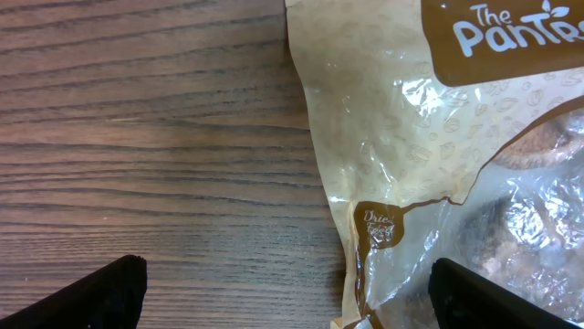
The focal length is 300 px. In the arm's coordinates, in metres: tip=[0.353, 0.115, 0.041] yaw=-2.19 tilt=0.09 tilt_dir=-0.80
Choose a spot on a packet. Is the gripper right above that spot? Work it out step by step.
Packet: at (443, 79)
Spot straight below the gripper: (288, 204)
Error right in the image ≈ 0.048 m
Error up in the image ≈ 0.059 m
Image right, in the arm's axes = (cos(yaw), sin(yaw)) = (cos(-2.19), sin(-2.19)) = (-0.580, -0.814)
Image up, in the arm's axes = (-sin(yaw), cos(yaw)) = (0.814, -0.580)
Move = error right * image right + error up * image up = 0.048 * (-0.580, -0.814) + 0.059 * (0.814, -0.580) = (0.020, -0.073) m
Goal = tip + move = (0.353, 0.115) + (0.020, -0.073) = (0.373, 0.042) m
Length of the move = sqrt(0.020^2 + (-0.073)^2) = 0.076 m
Lined up (within 0.02 m)? 0.076 >= 0.02, so no
